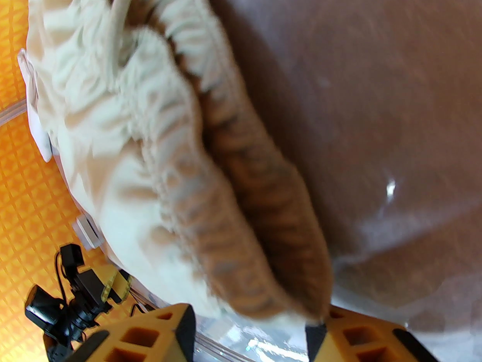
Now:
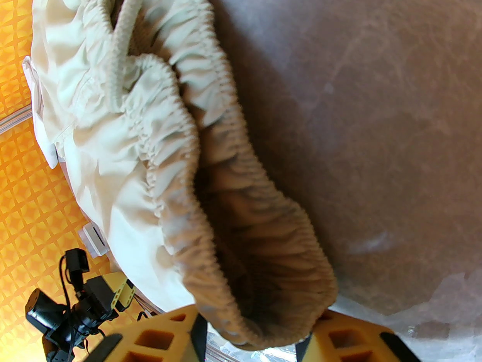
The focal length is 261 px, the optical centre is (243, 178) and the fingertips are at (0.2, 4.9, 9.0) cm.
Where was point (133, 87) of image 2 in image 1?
[128, 61]
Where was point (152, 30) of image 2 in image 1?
[147, 8]
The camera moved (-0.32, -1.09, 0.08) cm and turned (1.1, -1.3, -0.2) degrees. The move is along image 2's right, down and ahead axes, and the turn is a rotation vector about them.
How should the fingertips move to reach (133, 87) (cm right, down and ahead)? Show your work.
Match in image 1: (128, 61)
Lens distortion: too large to triangulate
Depth ≈ 8.1 cm
Right of the camera ≈ -3.9 cm
Down from the camera ≈ -3.2 cm
From the fingertips = (right, down, depth) − fingertips = (-3.9, -3.2, 8.1) − (0.2, 4.9, 9.0) = (-4.1, -8.1, -0.9) cm
Between the fingers? no
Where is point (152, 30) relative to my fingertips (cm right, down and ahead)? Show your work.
Match in image 1: (147, 8)
Lens distortion: too large to triangulate
Depth ≈ 7.2 cm
Right of the camera ≈ -3.1 cm
Down from the camera ≈ -5.0 cm
From the fingertips = (right, down, depth) − fingertips = (-3.1, -5.0, 7.2) − (0.2, 4.9, 9.0) = (-3.3, -9.9, -1.8) cm
Between the fingers? no
